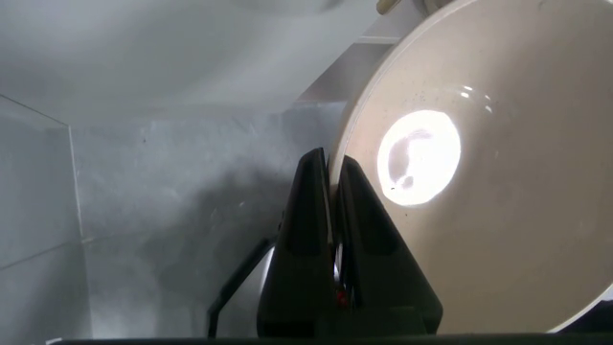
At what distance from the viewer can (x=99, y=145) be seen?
0.619 meters

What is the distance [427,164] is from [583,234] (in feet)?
0.258

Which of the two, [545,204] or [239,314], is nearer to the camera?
[545,204]

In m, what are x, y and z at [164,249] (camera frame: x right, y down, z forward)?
(-0.309, 0.163, 0.680)

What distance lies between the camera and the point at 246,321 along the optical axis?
0.491m

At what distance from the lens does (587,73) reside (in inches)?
5.22

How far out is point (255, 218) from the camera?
0.745 m

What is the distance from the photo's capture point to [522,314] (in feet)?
0.476

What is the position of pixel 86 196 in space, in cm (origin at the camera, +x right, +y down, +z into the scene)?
(-43.7, 4.3, 61.6)

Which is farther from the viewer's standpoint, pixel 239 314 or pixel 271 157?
pixel 271 157

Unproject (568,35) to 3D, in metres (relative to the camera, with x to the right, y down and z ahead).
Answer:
(0.107, -0.057, 0.125)

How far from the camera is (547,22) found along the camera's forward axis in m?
0.123

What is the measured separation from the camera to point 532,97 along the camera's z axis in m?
0.149

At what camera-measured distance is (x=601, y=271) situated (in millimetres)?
137

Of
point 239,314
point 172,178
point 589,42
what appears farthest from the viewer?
point 172,178

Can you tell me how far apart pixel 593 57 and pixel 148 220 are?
2.355ft

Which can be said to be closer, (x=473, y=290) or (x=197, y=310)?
(x=473, y=290)

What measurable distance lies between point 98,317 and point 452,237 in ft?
2.469

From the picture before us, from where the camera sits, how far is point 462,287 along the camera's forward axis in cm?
16.0

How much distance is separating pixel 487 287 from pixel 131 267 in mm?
700

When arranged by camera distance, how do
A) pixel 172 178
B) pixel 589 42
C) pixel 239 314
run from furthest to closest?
pixel 172 178, pixel 239 314, pixel 589 42

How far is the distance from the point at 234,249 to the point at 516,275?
25.56 inches

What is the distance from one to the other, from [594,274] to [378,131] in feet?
0.383
